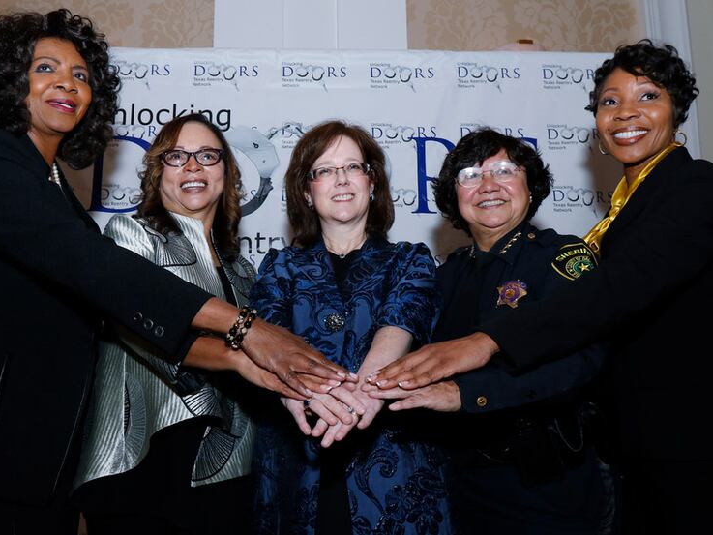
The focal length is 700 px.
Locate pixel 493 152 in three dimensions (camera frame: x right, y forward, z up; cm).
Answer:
(43, 220, 36)

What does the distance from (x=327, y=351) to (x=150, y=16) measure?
2.80m

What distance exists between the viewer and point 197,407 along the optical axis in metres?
1.80

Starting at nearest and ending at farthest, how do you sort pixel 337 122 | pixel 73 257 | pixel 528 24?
1. pixel 73 257
2. pixel 337 122
3. pixel 528 24

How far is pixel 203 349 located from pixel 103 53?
102cm

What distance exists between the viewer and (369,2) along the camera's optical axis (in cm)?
374

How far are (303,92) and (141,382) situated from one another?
178cm

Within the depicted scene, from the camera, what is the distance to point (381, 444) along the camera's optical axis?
1.75 meters

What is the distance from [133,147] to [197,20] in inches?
43.4

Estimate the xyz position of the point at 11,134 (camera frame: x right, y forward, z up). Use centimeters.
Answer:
(-86, 173, 33)

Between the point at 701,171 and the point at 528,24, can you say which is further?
the point at 528,24

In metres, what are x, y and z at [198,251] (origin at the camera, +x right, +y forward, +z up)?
(-0.48, 2.11, 0.05)

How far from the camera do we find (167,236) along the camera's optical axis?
2.06 meters

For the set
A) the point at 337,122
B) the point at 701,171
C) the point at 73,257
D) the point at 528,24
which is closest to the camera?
the point at 73,257

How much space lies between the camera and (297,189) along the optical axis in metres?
2.16

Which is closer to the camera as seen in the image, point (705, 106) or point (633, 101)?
point (633, 101)

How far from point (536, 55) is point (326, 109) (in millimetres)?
1016

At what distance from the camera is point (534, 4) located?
12.9ft

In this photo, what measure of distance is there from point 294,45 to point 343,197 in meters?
1.88

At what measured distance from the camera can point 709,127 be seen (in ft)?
11.5

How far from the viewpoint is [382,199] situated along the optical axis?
216 cm

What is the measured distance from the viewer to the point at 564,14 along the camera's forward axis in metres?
3.92

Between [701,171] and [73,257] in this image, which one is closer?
[73,257]
